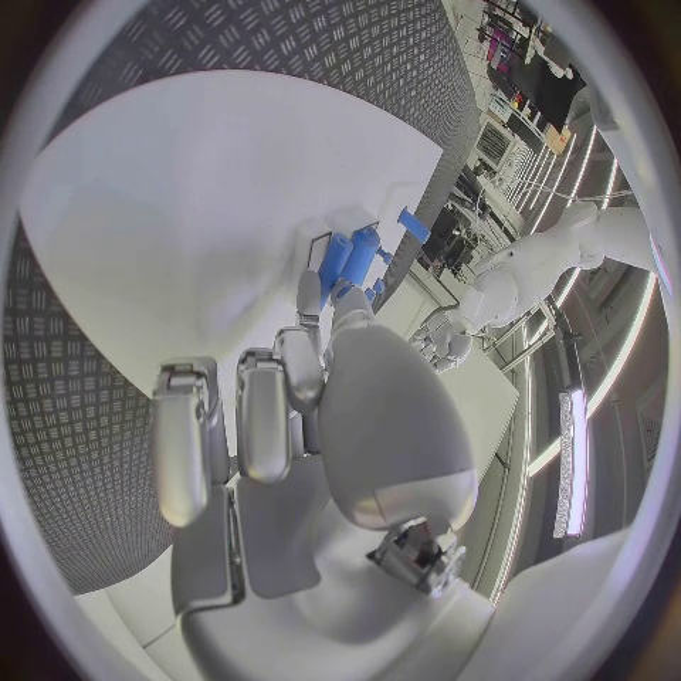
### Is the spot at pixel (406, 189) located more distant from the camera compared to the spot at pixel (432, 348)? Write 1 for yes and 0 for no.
0

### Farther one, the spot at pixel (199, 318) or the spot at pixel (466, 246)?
The spot at pixel (466, 246)

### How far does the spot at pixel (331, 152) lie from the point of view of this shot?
Approximately 8.8 centimeters

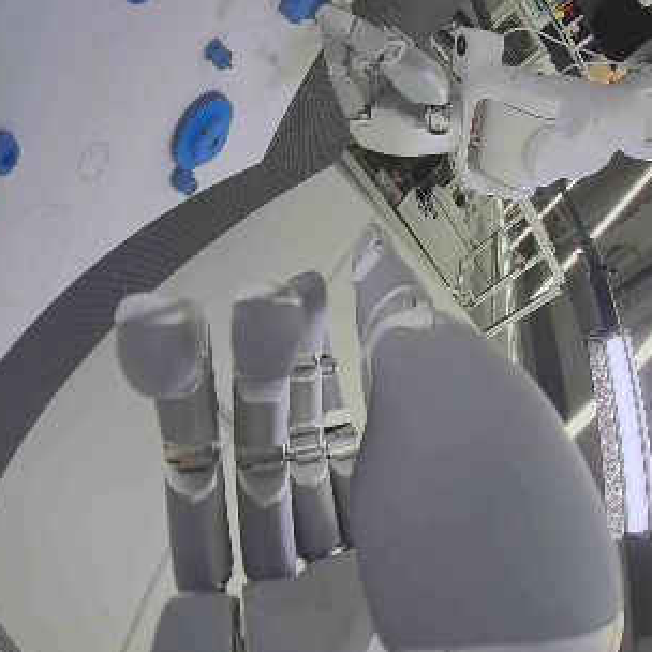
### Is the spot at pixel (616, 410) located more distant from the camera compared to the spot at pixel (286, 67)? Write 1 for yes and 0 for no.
1

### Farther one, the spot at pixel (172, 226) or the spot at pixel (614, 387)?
The spot at pixel (614, 387)

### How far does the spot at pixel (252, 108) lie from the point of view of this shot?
Approximately 28.3 centimeters

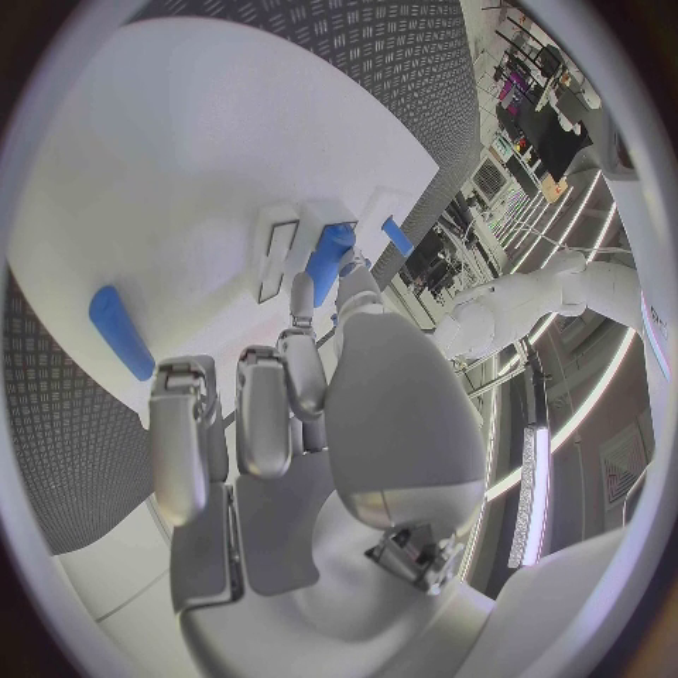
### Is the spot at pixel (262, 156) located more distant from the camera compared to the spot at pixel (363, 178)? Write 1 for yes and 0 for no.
0

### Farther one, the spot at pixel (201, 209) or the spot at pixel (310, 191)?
The spot at pixel (310, 191)

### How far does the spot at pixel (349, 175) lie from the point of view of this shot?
Approximately 11.7 centimeters

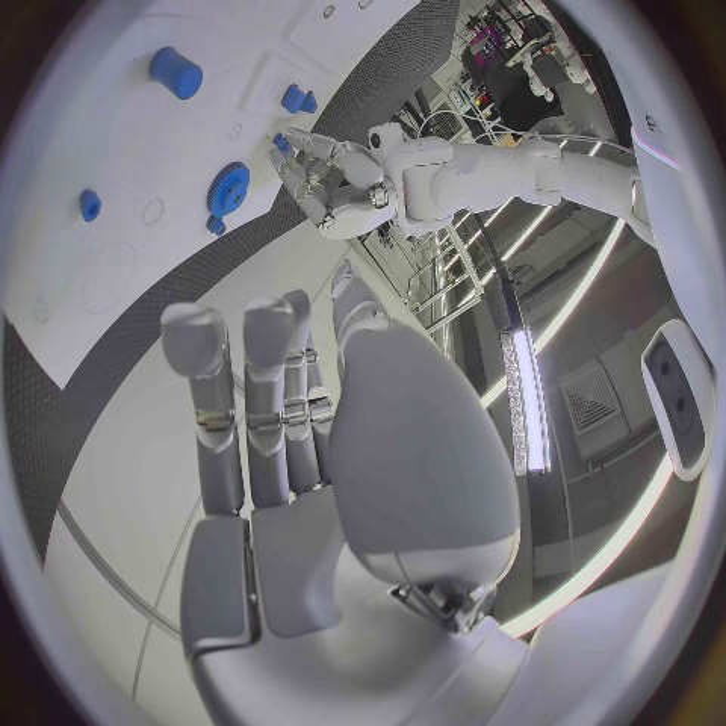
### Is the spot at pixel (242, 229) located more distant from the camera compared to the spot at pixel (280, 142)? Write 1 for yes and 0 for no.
1

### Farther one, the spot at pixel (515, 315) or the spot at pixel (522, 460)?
The spot at pixel (515, 315)

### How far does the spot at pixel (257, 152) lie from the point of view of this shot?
Approximately 18.6 centimeters

